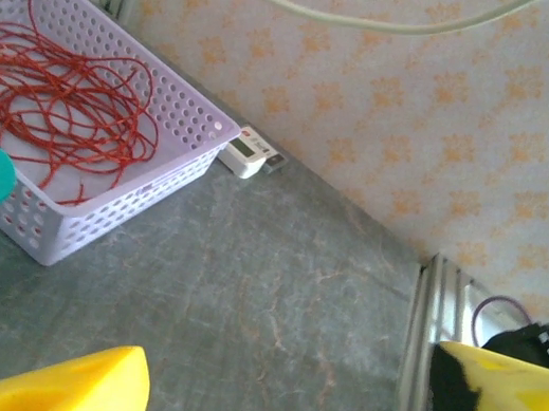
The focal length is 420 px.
Prompt: Depth of the lilac basket at x=108, y=195 from the viewer? Tell me briefly.
Response: About 319 mm.

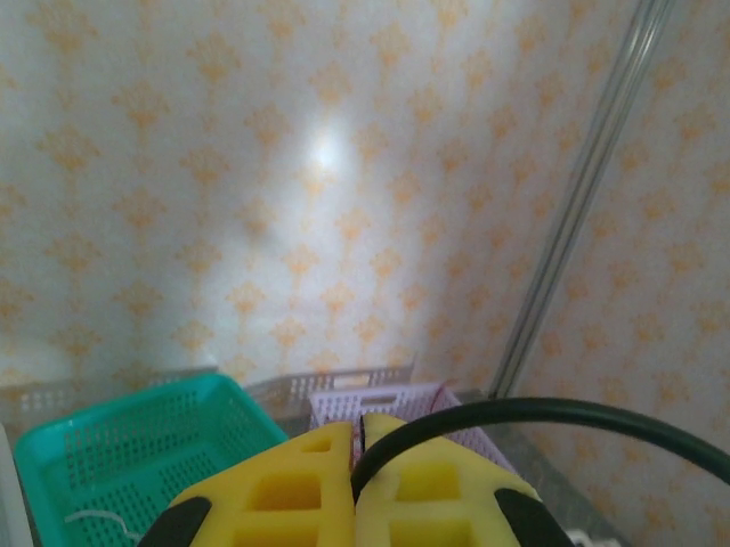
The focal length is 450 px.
Prompt: Depth of the surface at x=715, y=194 from the viewer? Tell me briefly.
Response: About 623 mm.

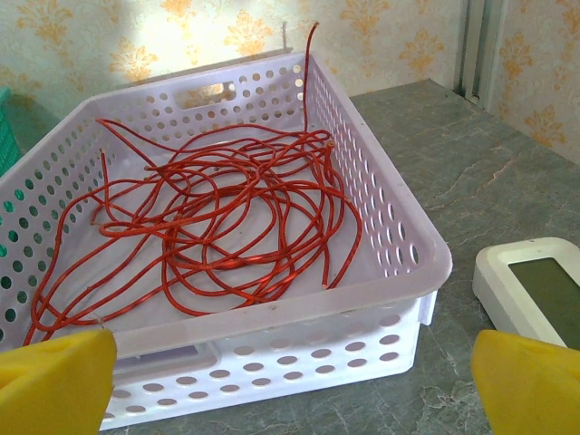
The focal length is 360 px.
Prompt: Depth of the surface at x=359, y=300 from the viewer? Tell me briefly.
Response: About 119 mm.

